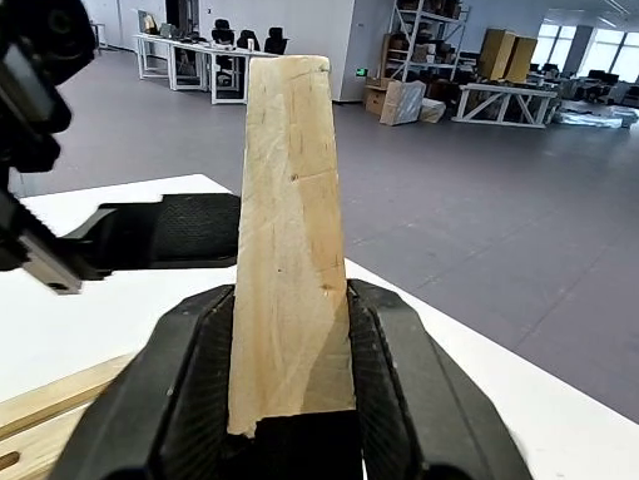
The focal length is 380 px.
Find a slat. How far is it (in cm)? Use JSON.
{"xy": [291, 354], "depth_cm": 9.1}
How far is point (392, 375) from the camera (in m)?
0.063
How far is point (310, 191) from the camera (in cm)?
11.3
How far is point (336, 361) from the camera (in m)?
0.090
